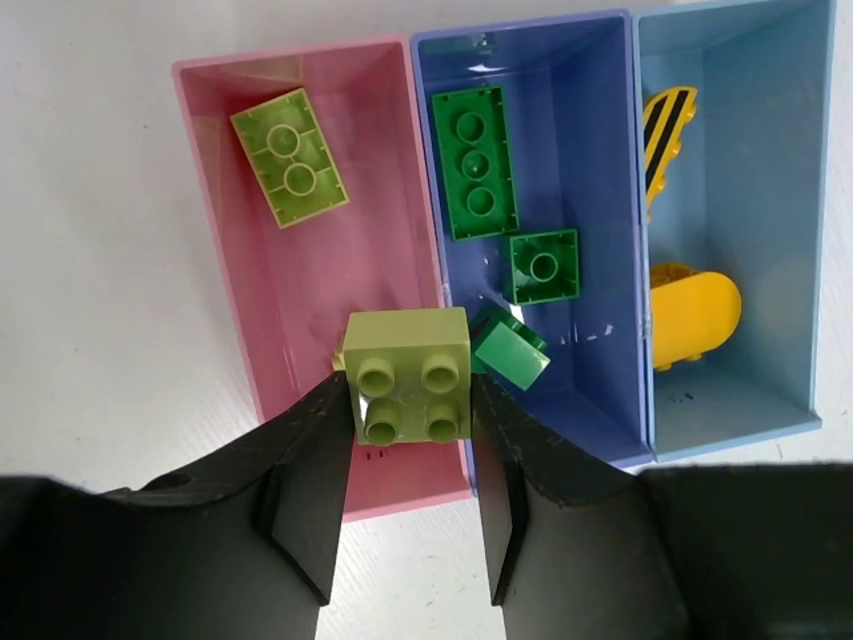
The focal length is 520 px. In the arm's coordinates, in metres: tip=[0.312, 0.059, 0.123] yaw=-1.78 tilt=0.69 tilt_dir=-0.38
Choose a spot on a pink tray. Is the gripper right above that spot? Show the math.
Pink tray: at (361, 255)
Going straight down, the gripper lands at: (409, 384)
Offset right in the picture ≈ -0.011 m
Offset up in the picture ≈ 0.029 m
Picture right, in the arm's axes = (cos(yaw), sin(yaw)) = (cos(-1.78), sin(-1.78)) = (-0.208, -0.978)
Picture up, in the arm's axes = (-sin(yaw), cos(yaw)) = (0.978, -0.208)
Move = offset right · picture right + offset up · picture up = -0.011 · (-0.208, -0.978) + 0.029 · (0.978, -0.208) = (0.031, 0.005) m
Target = tip + move = (0.312, 0.059) + (0.031, 0.005) = (0.343, 0.064) m
Length of the move = √(0.031² + 0.005²) = 0.031 m
Lined up (within 0.02 m)? 0.031 ≥ 0.02, so no
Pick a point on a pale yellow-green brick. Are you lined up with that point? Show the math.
Pale yellow-green brick: at (407, 375)
Going straight down, the gripper lands at: (409, 384)
Offset right in the picture ≈ -0.002 m
Offset up in the picture ≈ 0.006 m
Picture right, in the arm's axes = (cos(yaw), sin(yaw)) = (cos(-1.78), sin(-1.78)) = (-0.208, -0.978)
Picture up, in the arm's axes = (-sin(yaw), cos(yaw)) = (0.978, -0.208)
Move = offset right · picture right + offset up · picture up = -0.002 · (-0.208, -0.978) + 0.006 · (0.978, -0.208) = (0.006, 0.001) m
Target = tip + move = (0.312, 0.059) + (0.006, 0.001) = (0.318, 0.060) m
Length of the move = √(0.006² + 0.001²) = 0.006 m
Lined up (within 0.02 m)? 0.006 < 0.02, so yes
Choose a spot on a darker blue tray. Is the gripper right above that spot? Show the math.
Darker blue tray: at (593, 160)
Going straight down, the gripper lands at: (409, 384)
Offset right in the picture ≈ 0.083 m
Offset up in the picture ≈ 0.069 m
Picture right, in the arm's axes = (cos(yaw), sin(yaw)) = (cos(-1.78), sin(-1.78)) = (-0.208, -0.978)
Picture up, in the arm's axes = (-sin(yaw), cos(yaw)) = (0.978, -0.208)
Move = offset right · picture right + offset up · picture up = 0.083 · (-0.208, -0.978) + 0.069 · (0.978, -0.208) = (0.050, -0.096) m
Target = tip + move = (0.312, 0.059) + (0.050, -0.096) = (0.362, -0.037) m
Length of the move = √(0.050² + (-0.096)²) = 0.108 m
Lined up (within 0.02 m)? 0.108 ≥ 0.02, so no
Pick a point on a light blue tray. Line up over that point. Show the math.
Light blue tray: at (760, 175)
Going straight down, the gripper lands at: (409, 384)
Offset right in the picture ≈ 0.157 m
Offset up in the picture ≈ 0.064 m
Picture right, in the arm's axes = (cos(yaw), sin(yaw)) = (cos(-1.78), sin(-1.78)) = (-0.208, -0.978)
Picture up, in the arm's axes = (-sin(yaw), cos(yaw)) = (0.978, -0.208)
Move = offset right · picture right + offset up · picture up = 0.157 · (-0.208, -0.978) + 0.064 · (0.978, -0.208) = (0.030, -0.167) m
Target = tip + move = (0.312, 0.059) + (0.030, -0.167) = (0.342, -0.108) m
Length of the move = √(0.030² + (-0.167)²) = 0.170 m
Lined up before the move (within 0.02 m)? 0.170 ≥ 0.02, so no
